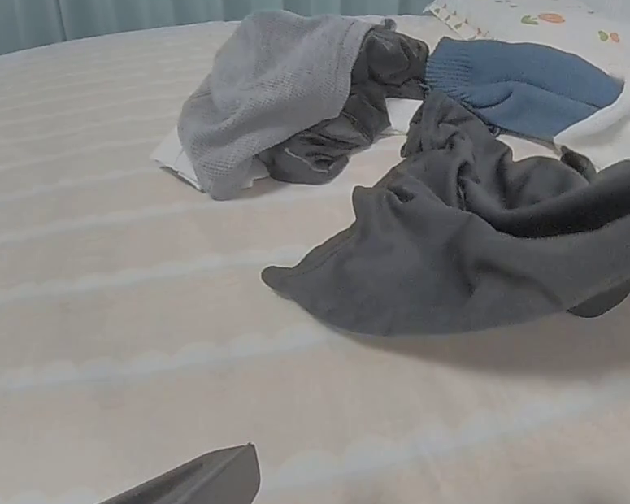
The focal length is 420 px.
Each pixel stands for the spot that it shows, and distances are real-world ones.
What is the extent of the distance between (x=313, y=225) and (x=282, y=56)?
162 mm

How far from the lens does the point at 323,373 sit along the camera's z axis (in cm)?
22.2

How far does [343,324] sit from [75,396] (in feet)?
0.516

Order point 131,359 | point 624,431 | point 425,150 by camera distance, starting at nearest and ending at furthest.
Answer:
point 624,431
point 131,359
point 425,150

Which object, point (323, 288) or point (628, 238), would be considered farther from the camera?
point (323, 288)

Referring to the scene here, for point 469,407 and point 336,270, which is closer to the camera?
point 469,407

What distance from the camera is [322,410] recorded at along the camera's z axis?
205mm

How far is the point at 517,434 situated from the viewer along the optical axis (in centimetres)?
17.7

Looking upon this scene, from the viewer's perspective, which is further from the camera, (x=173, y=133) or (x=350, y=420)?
(x=173, y=133)

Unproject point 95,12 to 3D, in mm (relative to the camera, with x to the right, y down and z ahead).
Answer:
(-809, -802, 1341)

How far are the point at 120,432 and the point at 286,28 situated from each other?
13.85 inches

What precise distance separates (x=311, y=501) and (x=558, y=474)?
11.2 cm

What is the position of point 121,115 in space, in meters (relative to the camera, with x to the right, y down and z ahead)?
(-0.264, -0.176, 0.552)

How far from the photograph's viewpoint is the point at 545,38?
576 mm

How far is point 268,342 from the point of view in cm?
24.3

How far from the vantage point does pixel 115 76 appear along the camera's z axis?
2.370ft

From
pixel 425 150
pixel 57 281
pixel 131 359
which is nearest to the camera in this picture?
pixel 131 359

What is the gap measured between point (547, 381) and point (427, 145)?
0.234m

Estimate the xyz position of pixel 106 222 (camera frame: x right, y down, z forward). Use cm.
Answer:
(-17.6, -2.4, 35.3)

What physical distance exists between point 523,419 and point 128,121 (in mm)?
547

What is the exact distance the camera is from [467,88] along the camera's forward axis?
0.427 meters

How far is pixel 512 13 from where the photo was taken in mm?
661

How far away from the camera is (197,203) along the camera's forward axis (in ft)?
1.189
